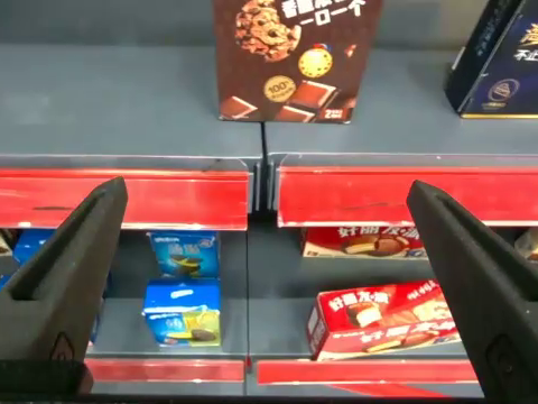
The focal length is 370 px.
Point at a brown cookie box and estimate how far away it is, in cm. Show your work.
Position in the image: (269, 29)
Edges: (218, 61), (365, 61)
Size in the image = 365 − 218 = 147 px
Actual size ≈ 8.9 cm
Depth = focal length × actual size / size in the image = 370 × 8.9 / 147 = 22.4 cm
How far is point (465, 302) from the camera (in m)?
0.093
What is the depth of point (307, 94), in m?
0.238
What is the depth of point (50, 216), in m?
0.244
